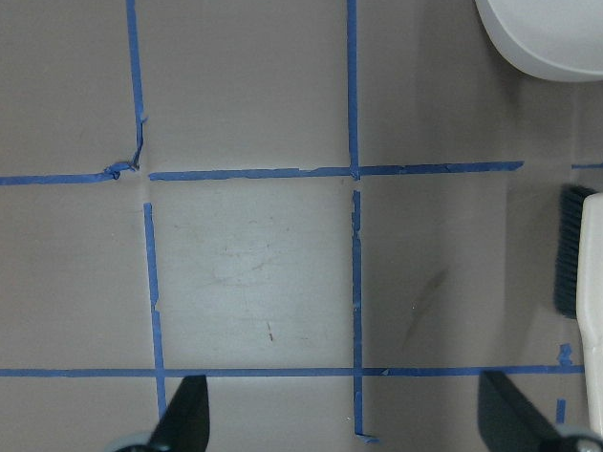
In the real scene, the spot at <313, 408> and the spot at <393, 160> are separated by 0.31 meters, point to point.
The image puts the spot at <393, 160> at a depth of 0.49 meters.
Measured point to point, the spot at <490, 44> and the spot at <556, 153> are 0.14 meters apart.
